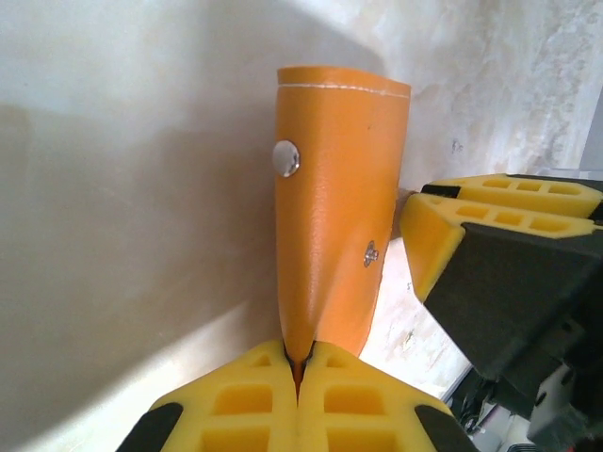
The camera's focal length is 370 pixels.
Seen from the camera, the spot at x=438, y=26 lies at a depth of 152 millimetres.
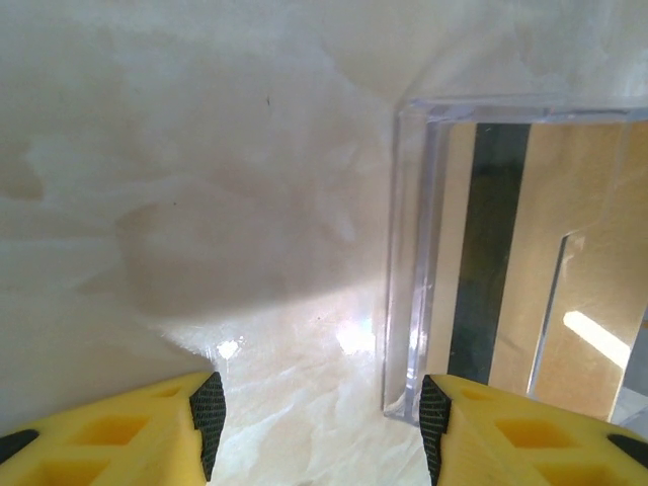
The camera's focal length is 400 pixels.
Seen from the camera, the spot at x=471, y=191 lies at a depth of 132 millimetres.
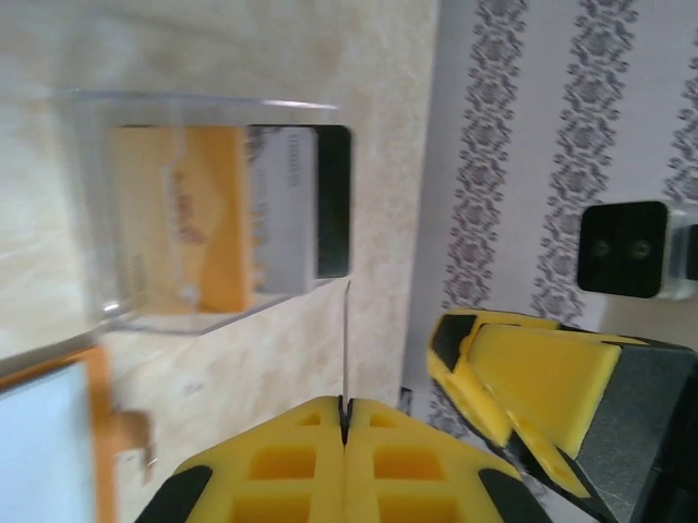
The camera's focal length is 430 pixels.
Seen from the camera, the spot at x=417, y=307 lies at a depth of 710 millimetres.
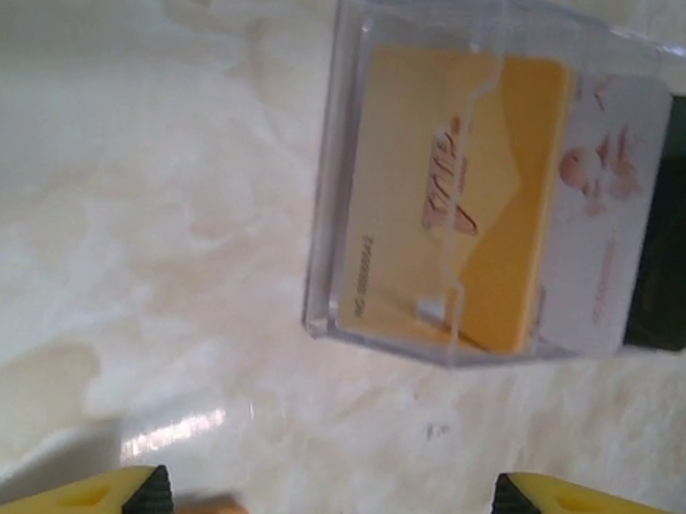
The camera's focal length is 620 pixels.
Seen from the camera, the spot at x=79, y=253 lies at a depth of 147 millimetres.
